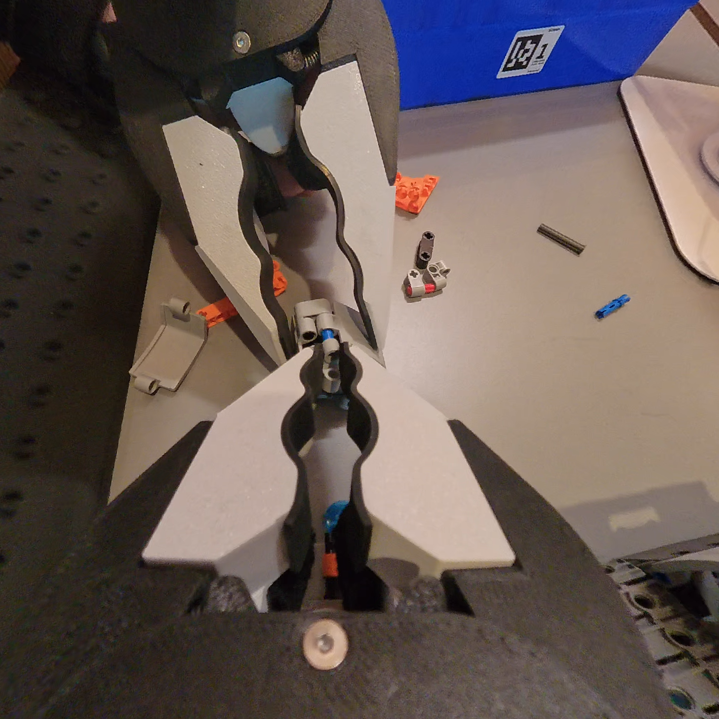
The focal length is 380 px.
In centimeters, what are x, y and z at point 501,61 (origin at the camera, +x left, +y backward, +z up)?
(-10.1, -30.2, 21.5)

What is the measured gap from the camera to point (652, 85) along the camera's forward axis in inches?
14.34

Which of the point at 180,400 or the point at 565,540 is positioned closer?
the point at 565,540

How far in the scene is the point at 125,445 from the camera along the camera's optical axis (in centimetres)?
16.2

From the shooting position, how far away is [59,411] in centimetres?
14.7

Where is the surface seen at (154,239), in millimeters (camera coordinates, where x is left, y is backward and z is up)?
(121, -218, 69)

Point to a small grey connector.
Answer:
(330, 365)

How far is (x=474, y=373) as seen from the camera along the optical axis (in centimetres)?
20.9

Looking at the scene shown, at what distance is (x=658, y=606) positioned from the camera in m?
0.124

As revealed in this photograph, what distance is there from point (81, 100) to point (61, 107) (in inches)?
0.56

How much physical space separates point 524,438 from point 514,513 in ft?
0.444

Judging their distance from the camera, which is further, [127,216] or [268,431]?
[127,216]

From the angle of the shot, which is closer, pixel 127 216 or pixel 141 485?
pixel 141 485

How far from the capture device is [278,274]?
0.673 feet

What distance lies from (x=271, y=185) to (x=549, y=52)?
0.259 meters

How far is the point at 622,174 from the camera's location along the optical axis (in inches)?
12.14

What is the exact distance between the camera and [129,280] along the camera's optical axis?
7.48 inches

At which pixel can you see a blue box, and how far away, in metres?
(514,5), 0.266 metres

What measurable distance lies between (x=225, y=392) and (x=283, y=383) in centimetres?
8.9
